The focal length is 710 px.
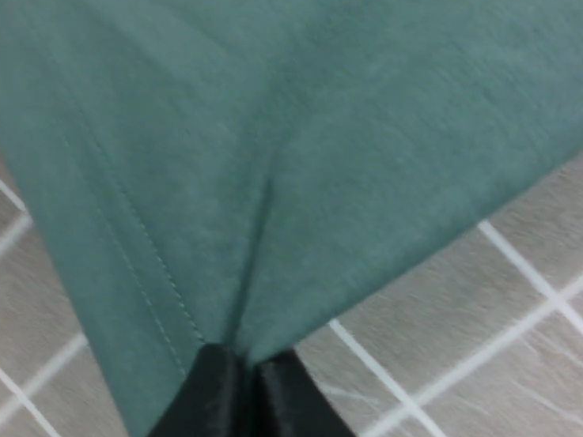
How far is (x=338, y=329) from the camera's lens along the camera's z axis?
0.20 meters

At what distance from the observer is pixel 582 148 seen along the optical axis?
178 mm

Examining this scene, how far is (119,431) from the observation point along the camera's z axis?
8.73 inches

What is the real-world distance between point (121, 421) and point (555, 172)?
14.5cm

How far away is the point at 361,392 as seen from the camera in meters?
0.21

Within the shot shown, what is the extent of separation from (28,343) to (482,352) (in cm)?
13.7

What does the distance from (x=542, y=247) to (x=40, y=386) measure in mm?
155

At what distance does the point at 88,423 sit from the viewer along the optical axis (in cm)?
22.3

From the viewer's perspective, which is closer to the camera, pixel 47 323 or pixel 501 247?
pixel 501 247

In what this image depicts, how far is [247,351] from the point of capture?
0.365ft

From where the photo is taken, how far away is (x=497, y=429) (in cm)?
20.1

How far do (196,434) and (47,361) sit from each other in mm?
152

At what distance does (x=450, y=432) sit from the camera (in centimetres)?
20.4

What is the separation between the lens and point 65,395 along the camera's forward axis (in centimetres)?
22.3

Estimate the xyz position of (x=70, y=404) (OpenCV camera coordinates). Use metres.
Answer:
(-0.070, 0.060, 0.223)

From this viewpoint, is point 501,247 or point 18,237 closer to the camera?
point 501,247

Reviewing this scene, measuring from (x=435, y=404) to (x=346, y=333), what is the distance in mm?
31

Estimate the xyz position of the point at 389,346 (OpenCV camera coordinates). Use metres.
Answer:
(0.027, 0.036, 0.202)

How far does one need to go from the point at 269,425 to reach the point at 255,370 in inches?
0.66

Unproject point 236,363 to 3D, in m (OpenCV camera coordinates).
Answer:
(-0.008, 0.022, 0.107)
